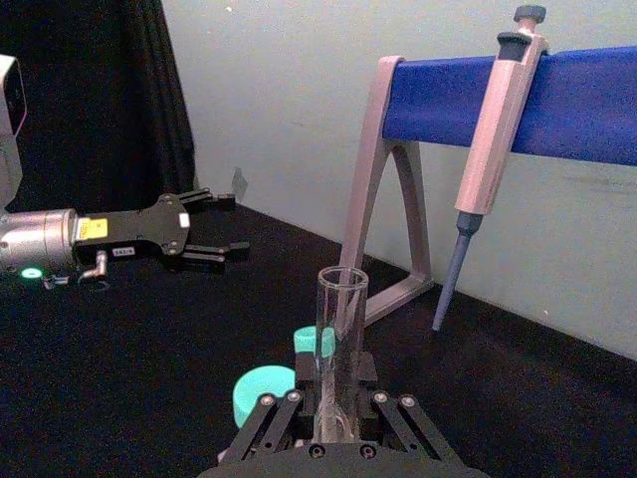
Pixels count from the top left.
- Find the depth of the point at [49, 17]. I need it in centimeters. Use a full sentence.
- The estimated depth of the point at [49, 17] from the camera is 76 centimeters.
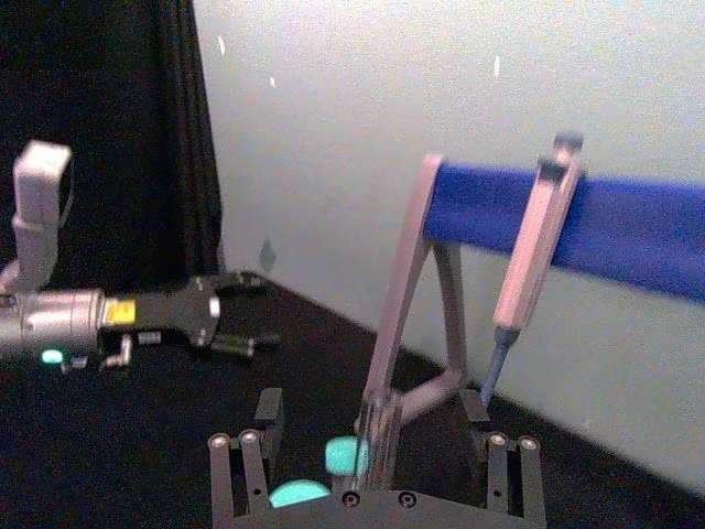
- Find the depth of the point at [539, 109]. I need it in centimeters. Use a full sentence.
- The estimated depth of the point at [539, 109] from the camera is 42 centimeters.
